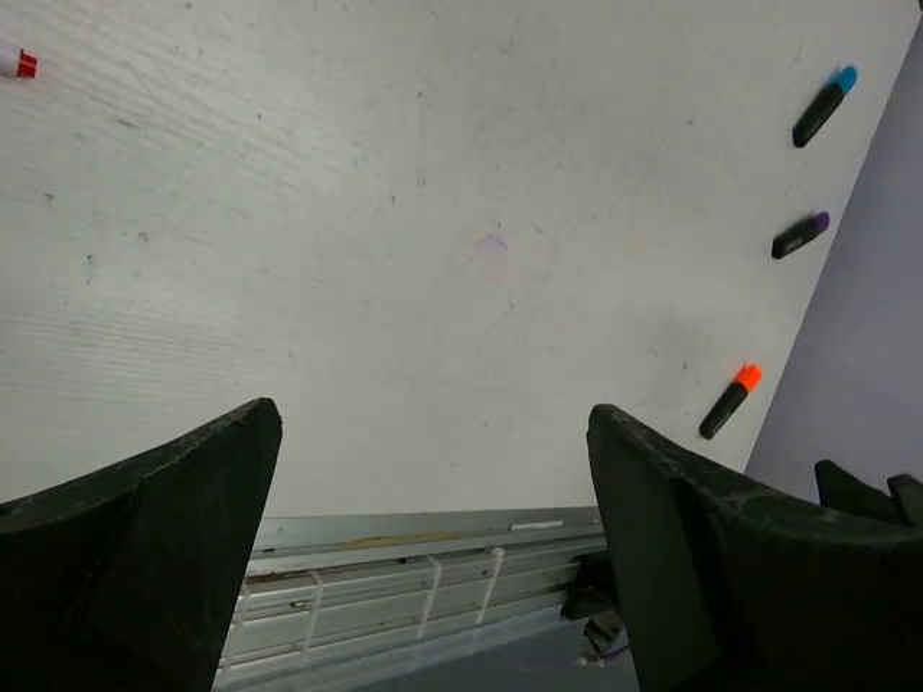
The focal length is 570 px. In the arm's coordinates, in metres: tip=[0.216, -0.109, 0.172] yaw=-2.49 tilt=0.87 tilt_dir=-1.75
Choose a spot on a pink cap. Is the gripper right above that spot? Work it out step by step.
Pink cap: pixel (26, 71)
Going straight down, the gripper lands at: (220, 300)
Gap right in the picture ~ -0.056 m
Gap up in the picture ~ 0.093 m
Picture right, in the arm's axes = (cos(yaw), sin(yaw)) = (cos(-2.49), sin(-2.49)) = (-0.795, -0.606)
Picture up, in the arm's axes = (-sin(yaw), cos(yaw)) = (0.606, -0.795)
Move = gap right * picture right + gap up * picture up = -0.056 * (-0.795, -0.606) + 0.093 * (0.606, -0.795) = (0.101, -0.040) m
New position = tip + move = (0.216, -0.109) + (0.101, -0.040) = (0.317, -0.149) m
Distance to move = sqrt(0.101**2 + (-0.040)**2) = 0.109 m
Lined up (within 0.02 m)? 0.109 >= 0.02, so no
